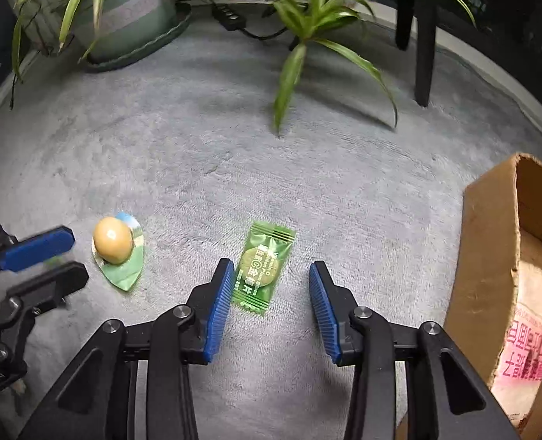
Between the spot at x=124, y=177 and the spot at x=257, y=332, the nearer to the camera turns out to be the spot at x=257, y=332.
The camera is separated from the spot at x=162, y=199 by 0.142 metres.
The front-to-back separation from the spot at x=309, y=237 back to the spot at x=147, y=136 is 0.025 metres.
For the spot at x=433, y=122 versus the spot at x=248, y=354, closer to the camera is the spot at x=248, y=354.
The vector from the spot at x=257, y=332 to the spot at x=147, y=136 has a length of 0.156 metres.
